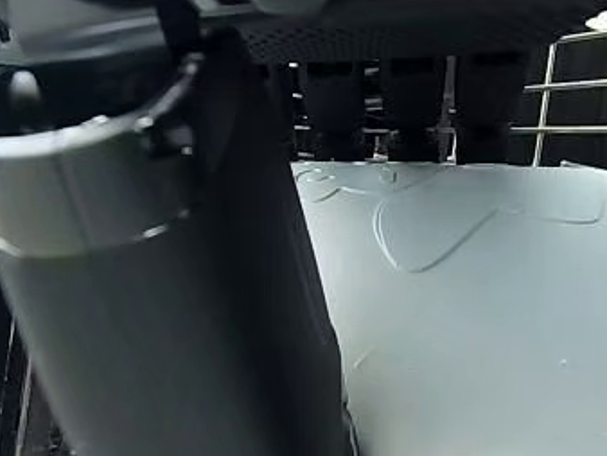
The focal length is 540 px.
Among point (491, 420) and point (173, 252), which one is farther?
point (491, 420)

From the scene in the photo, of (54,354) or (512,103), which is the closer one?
(54,354)

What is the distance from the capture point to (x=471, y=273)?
11.4cm

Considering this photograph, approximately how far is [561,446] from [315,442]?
2.54 inches

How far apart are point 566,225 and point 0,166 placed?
10.6 cm

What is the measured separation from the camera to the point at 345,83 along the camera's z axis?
0.410ft

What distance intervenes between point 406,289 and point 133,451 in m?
0.060

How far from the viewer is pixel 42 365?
0.238ft

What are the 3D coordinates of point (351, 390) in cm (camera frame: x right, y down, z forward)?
(1.0, 3.2, 11.1)

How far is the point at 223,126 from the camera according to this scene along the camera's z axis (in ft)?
0.202

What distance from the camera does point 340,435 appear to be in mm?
92

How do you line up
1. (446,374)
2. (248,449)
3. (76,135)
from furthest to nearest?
(446,374), (248,449), (76,135)

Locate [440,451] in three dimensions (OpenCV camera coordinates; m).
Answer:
(0.029, 0.046, 0.115)

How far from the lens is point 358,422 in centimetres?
11.3

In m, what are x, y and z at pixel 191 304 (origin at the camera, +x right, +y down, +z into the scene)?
(-0.012, 0.008, 0.063)

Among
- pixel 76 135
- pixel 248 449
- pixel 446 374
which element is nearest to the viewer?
pixel 76 135

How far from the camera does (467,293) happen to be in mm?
113

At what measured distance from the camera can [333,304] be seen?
4.41 inches

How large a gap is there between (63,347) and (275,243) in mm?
27

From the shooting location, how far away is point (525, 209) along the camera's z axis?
0.117 metres

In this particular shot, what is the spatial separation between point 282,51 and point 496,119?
2.67 inches

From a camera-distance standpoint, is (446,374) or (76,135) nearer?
(76,135)

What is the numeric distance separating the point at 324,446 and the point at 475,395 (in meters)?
0.043
